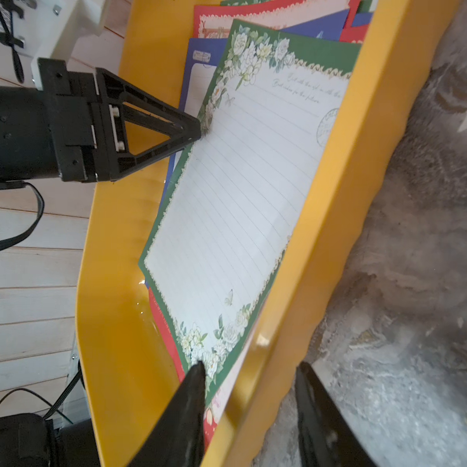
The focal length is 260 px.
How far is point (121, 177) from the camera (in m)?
0.177
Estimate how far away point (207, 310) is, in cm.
20.5
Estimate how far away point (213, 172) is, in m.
0.214
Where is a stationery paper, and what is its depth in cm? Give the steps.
Pixel: (226, 221)
Opposite edges: (175, 350), (298, 35)
Size in pixels = √((298 − 175)² + (350 − 35)²) = 338 px
Actual size ≈ 24.3 cm
Distance from the camera = focal length × actual size ÷ size in pixels = 260 × 24.3 ÷ 338 = 18.7 cm
